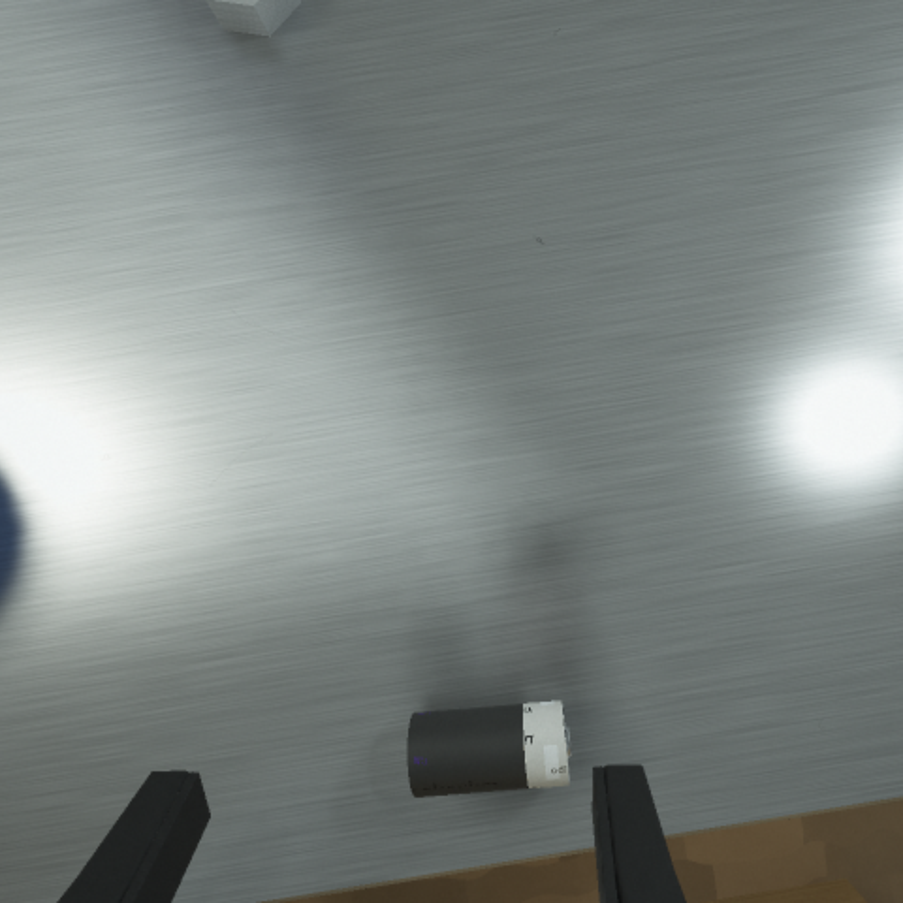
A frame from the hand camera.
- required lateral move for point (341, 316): left
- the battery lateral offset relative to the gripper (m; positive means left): -0.008
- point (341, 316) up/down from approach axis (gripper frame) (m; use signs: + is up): 0.033
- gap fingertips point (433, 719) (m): 0.121
